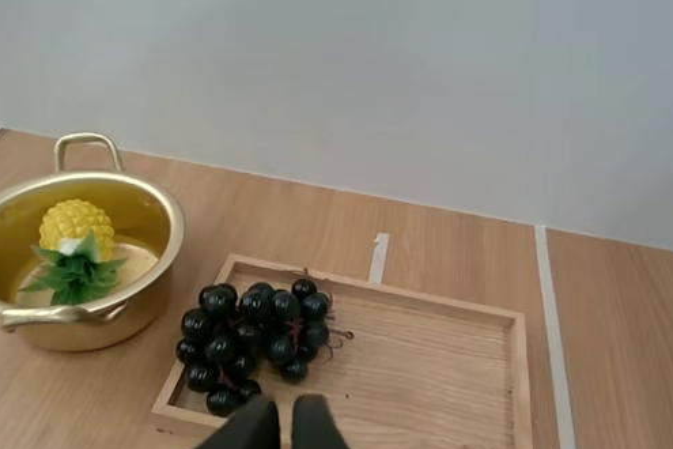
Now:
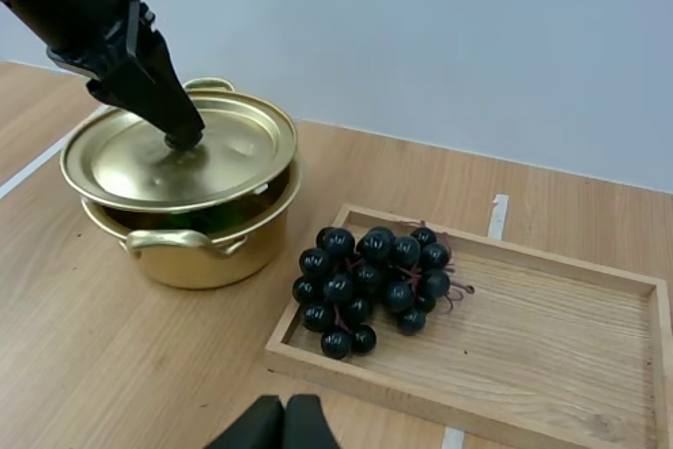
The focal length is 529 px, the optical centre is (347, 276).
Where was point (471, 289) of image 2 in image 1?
[350, 334]
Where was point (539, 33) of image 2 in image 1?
[404, 87]
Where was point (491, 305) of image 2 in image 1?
[370, 347]
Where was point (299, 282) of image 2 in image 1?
[182, 344]
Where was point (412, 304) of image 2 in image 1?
[294, 355]
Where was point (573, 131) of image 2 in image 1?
[443, 172]
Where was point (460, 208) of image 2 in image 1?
[343, 250]
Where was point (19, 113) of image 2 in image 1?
out of view
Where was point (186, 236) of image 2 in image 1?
[61, 311]
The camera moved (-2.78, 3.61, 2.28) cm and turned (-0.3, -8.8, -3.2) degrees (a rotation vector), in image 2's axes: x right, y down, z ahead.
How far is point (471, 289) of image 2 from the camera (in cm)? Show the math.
Same point in image 1: (350, 334)
Lens distortion: small
Without the rotation = (350, 334) rotated by (0.3, 8.8, 3.2) degrees = (429, 334)
Disparity in y = 334 − 289 = 45 px
Pixels from centre = 334 − 276 = 58 px
Depth = (focal length × move down − pixels from centre × move ahead) / disparity = (529 × 3.61 − 58 × 2.28) / 45 = (1909.69 − 132.24) / 45 = 1777.45 / 45 = 39.5 cm
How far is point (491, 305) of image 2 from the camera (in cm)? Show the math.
Same point in image 1: (370, 347)
Lens distortion: small
Without the rotation = (370, 347) rotated by (0.3, 8.8, 3.2) degrees = (448, 349)
Disparity in y = 349 − 305 = 44 px
Pixels from centre = 349 − 276 = 73 px
Depth = (focal length × move down − pixels from centre × move ahead) / disparity = (529 × 3.61 − 73 × 2.28) / 44 = (1909.69 − 166.44) / 44 = 1743.25 / 44 = 39.6 cm
